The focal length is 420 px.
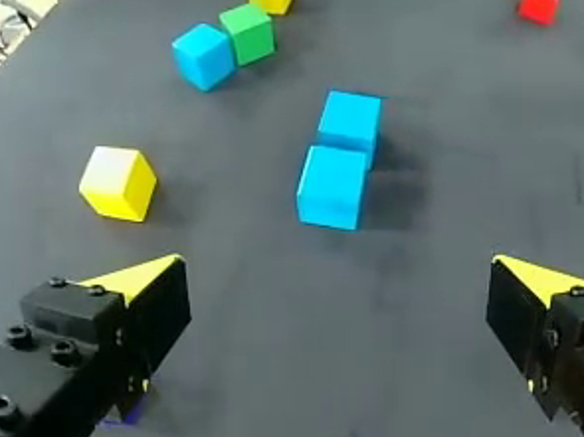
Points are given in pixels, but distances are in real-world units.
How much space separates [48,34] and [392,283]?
380mm

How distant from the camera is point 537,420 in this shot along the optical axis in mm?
159

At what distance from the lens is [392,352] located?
0.19 metres

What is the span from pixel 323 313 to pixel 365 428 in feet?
0.20

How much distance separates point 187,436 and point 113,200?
12.5 cm

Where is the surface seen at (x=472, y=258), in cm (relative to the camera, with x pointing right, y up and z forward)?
(9.2, -2.4, 20.4)

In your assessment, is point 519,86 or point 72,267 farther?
point 519,86

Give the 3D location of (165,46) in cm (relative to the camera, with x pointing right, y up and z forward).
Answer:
(-10.6, 13.2, 30.6)

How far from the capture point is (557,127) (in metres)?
0.23

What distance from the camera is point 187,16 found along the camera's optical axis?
32.2cm

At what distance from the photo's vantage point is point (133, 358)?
0.09 metres

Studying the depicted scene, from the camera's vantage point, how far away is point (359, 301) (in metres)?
0.20

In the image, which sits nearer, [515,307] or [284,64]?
[515,307]

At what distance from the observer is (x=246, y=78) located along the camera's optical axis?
11.02 inches

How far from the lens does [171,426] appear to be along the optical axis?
178mm

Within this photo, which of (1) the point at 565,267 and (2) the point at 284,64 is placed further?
(2) the point at 284,64

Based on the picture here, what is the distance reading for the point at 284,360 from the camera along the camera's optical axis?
191mm

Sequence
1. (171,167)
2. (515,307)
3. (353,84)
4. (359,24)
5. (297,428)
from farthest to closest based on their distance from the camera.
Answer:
(359,24)
(353,84)
(171,167)
(297,428)
(515,307)

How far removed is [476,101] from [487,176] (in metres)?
0.06

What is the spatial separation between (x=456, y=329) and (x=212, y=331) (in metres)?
0.12

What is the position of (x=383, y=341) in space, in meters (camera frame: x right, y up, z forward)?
(0.041, -0.060, 0.191)

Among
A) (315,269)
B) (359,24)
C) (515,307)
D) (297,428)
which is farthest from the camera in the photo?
(359,24)

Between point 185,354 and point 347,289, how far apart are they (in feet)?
0.28
